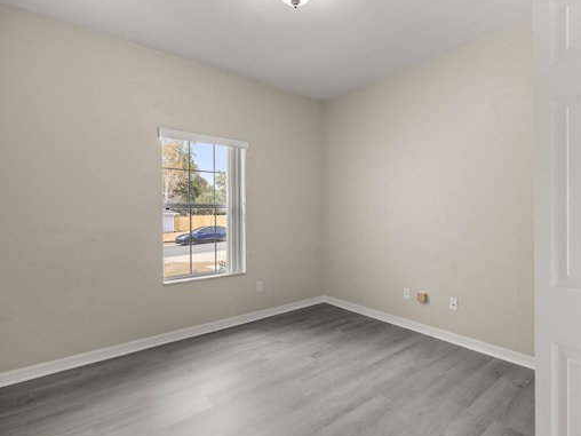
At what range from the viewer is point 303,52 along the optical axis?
3.20m

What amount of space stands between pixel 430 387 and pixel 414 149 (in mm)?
2307

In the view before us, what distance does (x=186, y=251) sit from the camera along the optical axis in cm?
361

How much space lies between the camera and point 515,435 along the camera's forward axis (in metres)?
1.83

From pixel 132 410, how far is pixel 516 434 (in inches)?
93.9

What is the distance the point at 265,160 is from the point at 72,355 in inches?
106

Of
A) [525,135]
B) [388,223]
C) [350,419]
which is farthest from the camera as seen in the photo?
[388,223]

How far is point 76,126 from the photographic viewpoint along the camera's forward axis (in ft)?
9.49

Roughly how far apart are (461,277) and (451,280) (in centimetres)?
11

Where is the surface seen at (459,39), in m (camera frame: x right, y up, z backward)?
(1.56, 1.65, -2.87)

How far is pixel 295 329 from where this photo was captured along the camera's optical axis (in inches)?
143

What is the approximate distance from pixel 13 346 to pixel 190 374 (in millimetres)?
1366

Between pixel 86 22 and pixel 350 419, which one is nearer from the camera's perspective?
pixel 350 419

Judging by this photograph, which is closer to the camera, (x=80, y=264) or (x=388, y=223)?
(x=80, y=264)

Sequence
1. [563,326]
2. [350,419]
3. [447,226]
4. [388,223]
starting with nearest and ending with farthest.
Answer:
[563,326], [350,419], [447,226], [388,223]

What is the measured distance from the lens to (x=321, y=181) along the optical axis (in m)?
4.67

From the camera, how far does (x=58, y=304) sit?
112 inches

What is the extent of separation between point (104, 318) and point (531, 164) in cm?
393

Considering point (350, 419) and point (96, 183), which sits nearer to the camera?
point (350, 419)

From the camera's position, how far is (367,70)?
3.55 meters

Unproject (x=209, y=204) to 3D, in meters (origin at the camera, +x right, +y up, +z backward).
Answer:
(-0.90, 0.16, -3.75)

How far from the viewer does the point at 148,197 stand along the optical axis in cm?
326

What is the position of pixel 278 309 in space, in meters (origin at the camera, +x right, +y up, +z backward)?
(-0.14, -1.16, -4.19)
